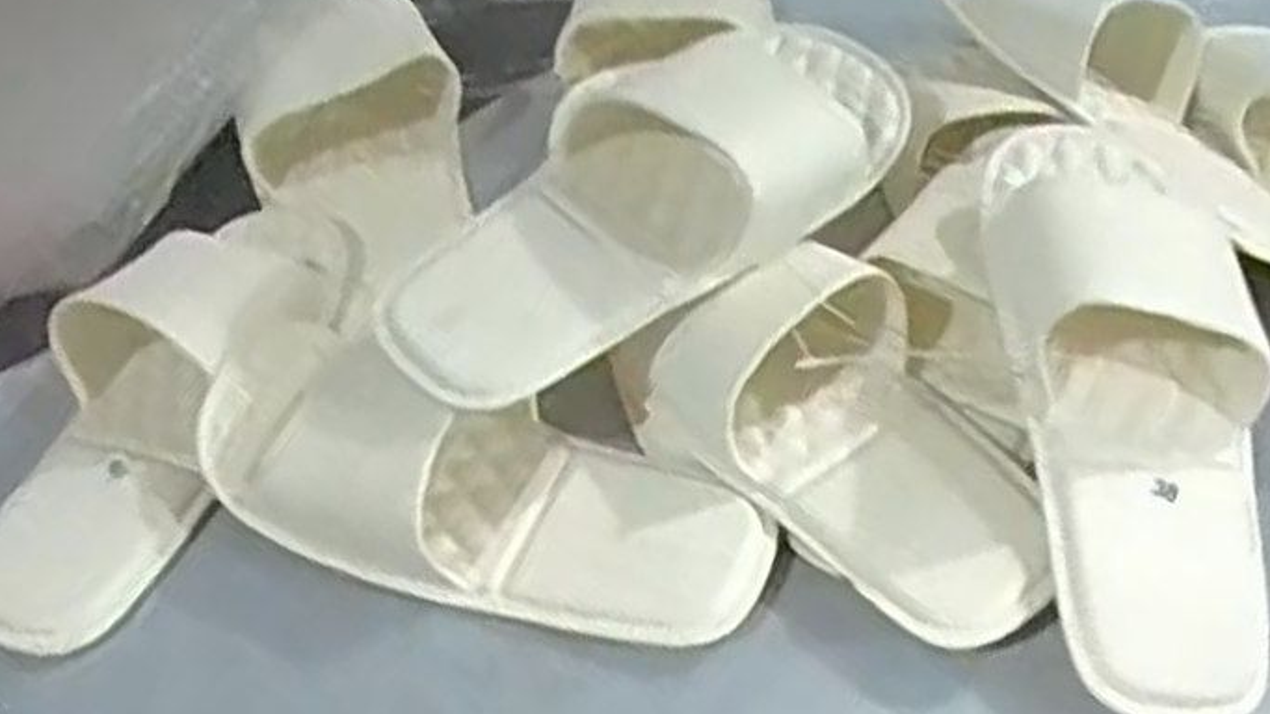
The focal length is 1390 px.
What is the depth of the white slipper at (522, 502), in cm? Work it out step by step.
Edge pixels: (207, 395), (758, 599)
Actual size across the view ≈ 22.7 cm
Size in pixels = √((758 − 207)² + (599 − 395)²) = 588 px
Distance = focal length × actual size / size in pixels = 1390 × 22.7 / 588 = 53.7 cm
